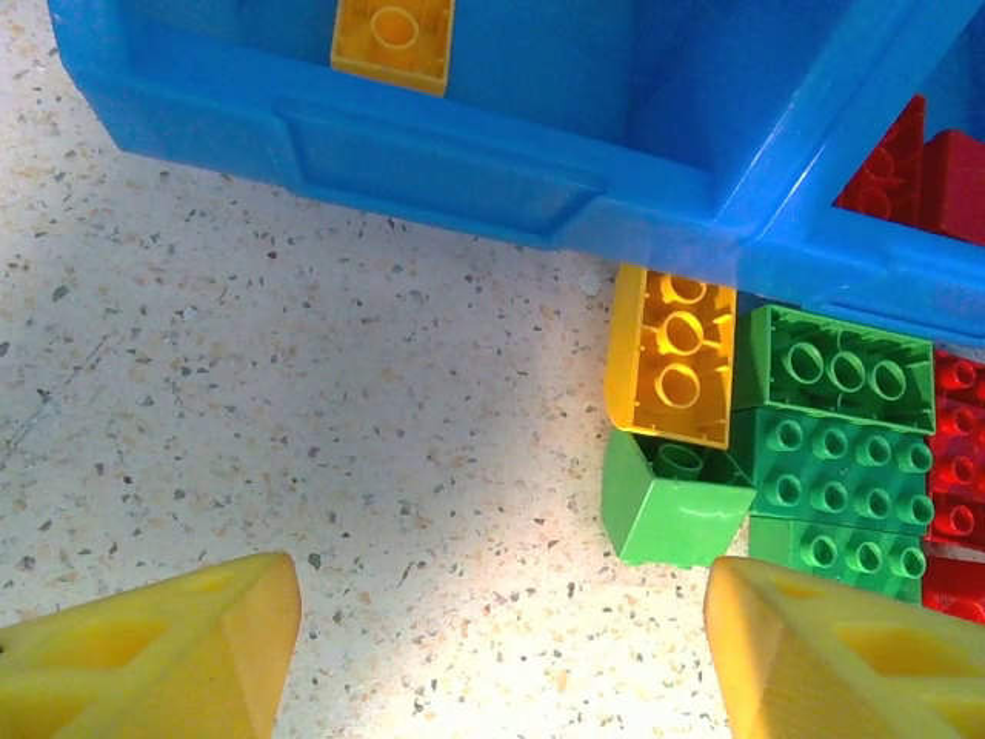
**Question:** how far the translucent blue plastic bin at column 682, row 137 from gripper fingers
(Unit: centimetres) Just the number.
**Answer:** 13.1

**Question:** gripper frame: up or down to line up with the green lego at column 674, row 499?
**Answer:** down

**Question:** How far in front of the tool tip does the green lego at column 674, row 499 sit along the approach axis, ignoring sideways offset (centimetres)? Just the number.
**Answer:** 5.7

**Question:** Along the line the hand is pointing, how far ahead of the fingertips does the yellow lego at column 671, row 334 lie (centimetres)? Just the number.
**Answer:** 9.3

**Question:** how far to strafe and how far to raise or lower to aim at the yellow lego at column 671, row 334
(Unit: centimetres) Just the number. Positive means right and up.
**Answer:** (4.9, 0.2)

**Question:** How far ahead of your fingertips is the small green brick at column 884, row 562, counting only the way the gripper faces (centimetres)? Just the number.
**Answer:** 6.7

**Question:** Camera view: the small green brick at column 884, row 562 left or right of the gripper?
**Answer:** right

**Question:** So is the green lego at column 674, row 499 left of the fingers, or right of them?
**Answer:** right

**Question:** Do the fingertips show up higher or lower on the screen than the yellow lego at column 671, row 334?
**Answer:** lower

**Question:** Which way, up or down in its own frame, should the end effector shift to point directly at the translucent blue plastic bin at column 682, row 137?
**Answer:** up

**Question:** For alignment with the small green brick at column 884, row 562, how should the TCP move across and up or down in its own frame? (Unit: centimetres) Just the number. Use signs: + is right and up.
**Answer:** (11.5, -6.0)

